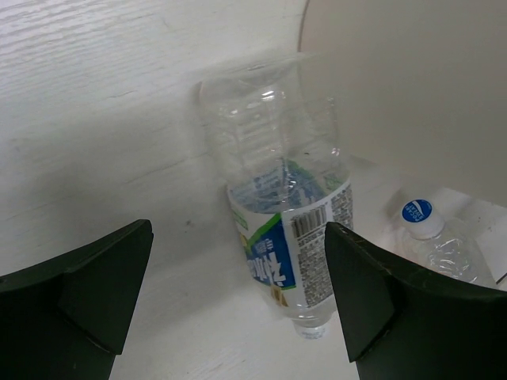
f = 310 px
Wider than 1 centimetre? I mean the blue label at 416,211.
yes
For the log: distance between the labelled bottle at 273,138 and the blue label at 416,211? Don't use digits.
fifteen centimetres
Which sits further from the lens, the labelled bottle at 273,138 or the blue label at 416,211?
the blue label
